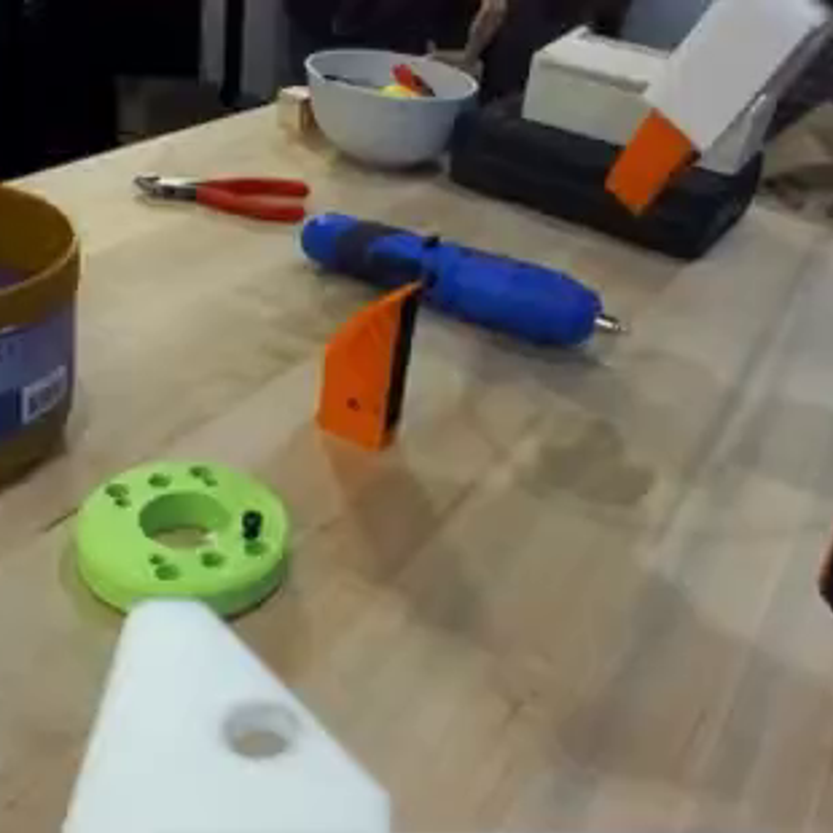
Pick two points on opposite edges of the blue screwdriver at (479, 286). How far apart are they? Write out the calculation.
True size ≈ 22.6 cm
Opposite edges: (301, 233), (623, 330)
Size in the image = √((623 − 301)² + (330 − 233)²) = 336 px
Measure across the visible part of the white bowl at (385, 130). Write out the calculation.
True size ≈ 12.6 cm
Opposite edges: (313, 107), (460, 107)
Size in the image = 460 − 313 = 147 px
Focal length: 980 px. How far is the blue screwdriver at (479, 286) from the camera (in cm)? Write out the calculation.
Distance = focal length × true size / size in the image = 980 × 22.6 / 336 = 65.9 cm
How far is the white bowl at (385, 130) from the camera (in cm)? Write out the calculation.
Distance = focal length × true size / size in the image = 980 × 12.6 / 147 = 84.0 cm
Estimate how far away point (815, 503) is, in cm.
51.9
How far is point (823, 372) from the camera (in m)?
0.650
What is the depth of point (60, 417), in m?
0.458
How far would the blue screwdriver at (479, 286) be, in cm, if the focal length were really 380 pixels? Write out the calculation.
Distance = focal length × true size / size in the image = 380 × 22.6 / 336 = 25.6 cm
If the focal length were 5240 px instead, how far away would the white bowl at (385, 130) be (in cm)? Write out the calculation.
Distance = focal length × true size / size in the image = 5240 × 12.6 / 147 = 449.1 cm
